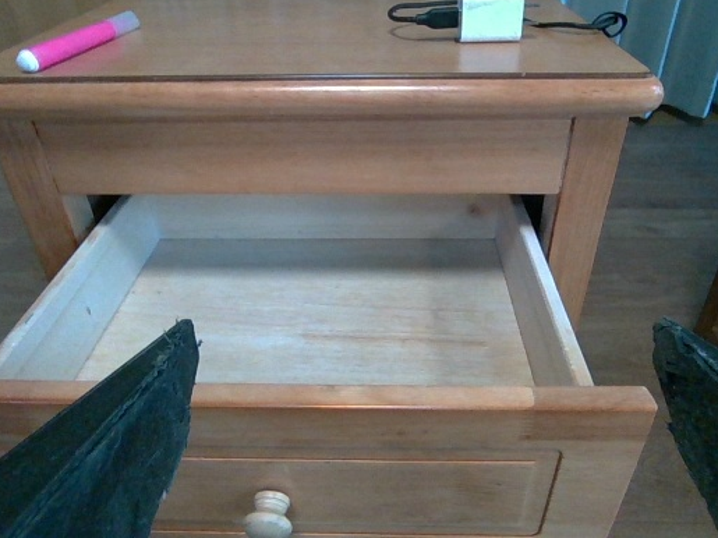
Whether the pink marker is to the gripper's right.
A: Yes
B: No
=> B
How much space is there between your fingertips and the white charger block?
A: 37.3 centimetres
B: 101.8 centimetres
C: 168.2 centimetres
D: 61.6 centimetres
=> A
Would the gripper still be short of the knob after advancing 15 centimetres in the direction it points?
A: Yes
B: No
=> B
